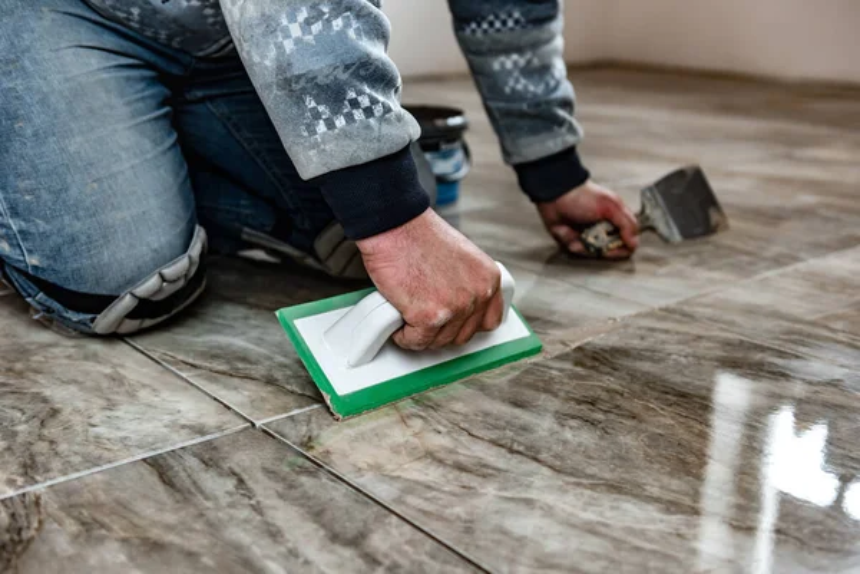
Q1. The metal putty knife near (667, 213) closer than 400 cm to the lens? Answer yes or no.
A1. yes

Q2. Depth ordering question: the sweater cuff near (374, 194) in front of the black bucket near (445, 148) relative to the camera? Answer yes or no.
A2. yes

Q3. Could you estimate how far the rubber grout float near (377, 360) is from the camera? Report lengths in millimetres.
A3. about 1333 mm

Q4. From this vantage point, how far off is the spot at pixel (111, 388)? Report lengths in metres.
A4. about 1.368 m

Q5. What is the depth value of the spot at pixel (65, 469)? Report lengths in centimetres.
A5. about 121.6 cm

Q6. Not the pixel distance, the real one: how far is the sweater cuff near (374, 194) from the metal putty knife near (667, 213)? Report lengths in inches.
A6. about 25.3 in

